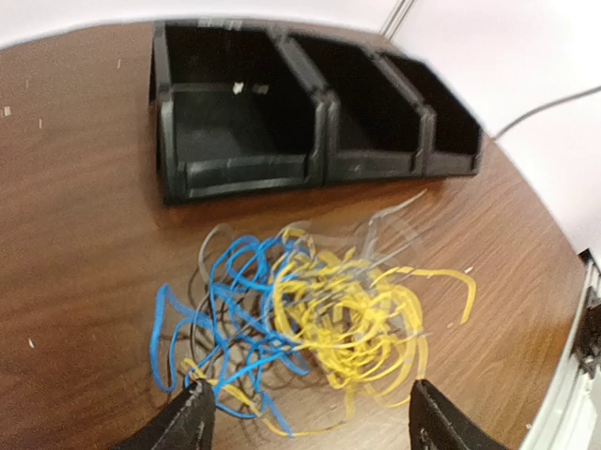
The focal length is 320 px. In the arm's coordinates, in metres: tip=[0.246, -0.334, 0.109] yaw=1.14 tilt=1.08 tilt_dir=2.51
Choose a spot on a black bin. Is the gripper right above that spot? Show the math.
Black bin: pixel (240, 124)
Spot straight below the gripper: (253, 410)
Gap right in the picture ≈ -0.042 m
Gap up in the picture ≈ 0.244 m
Picture right, in the arm's axes = (cos(yaw), sin(yaw)) = (cos(1.14), sin(1.14)) = (0.418, 0.909)
Picture up, in the arm's axes = (-sin(yaw), cos(yaw)) = (-0.909, 0.418)
Move = gap right × picture right + gap up × picture up = -0.042 × (0.418, 0.909) + 0.244 × (-0.909, 0.418) = (-0.239, 0.064) m
Goal = tip + move = (0.246, -0.334) + (-0.239, 0.064) = (0.007, -0.270) m
Distance to move = √((-0.239)² + 0.064²) = 0.247 m
Lined up (within 0.02 m)? 0.247 ≥ 0.02, so no
